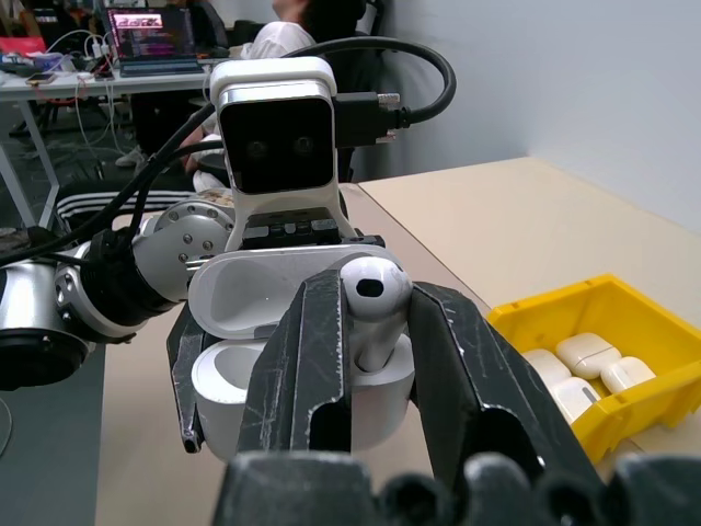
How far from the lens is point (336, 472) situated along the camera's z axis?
0.046 metres

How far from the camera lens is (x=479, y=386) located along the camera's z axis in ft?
0.202

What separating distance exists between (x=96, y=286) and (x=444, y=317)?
0.241 meters

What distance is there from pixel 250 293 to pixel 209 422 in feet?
0.128

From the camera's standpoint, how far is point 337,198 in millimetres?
178

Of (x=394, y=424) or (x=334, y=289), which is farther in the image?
(x=394, y=424)

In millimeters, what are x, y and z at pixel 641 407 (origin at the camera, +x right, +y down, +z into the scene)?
(200, 98, 289)

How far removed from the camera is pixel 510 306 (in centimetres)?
35.6

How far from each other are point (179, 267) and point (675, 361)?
1.325ft

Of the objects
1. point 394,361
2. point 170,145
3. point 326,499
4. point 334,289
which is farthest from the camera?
point 170,145

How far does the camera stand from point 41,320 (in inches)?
9.78

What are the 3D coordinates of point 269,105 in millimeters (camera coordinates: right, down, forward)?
(-25, -52, 143)

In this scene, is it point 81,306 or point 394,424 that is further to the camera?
point 81,306

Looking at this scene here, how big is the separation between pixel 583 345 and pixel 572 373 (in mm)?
32

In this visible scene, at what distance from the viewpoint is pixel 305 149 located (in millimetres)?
158

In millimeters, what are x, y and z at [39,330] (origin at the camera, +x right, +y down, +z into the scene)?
(-177, 40, 247)

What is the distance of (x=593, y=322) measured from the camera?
1.301ft

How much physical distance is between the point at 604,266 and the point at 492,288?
6.41 inches

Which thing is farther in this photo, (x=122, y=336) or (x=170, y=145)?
(x=122, y=336)

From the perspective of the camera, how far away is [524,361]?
0.222 ft

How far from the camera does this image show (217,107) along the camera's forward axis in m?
0.148

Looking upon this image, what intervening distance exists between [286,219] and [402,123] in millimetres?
61

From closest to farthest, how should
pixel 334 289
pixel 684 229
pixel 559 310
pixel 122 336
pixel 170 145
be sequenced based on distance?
pixel 334 289
pixel 170 145
pixel 122 336
pixel 559 310
pixel 684 229
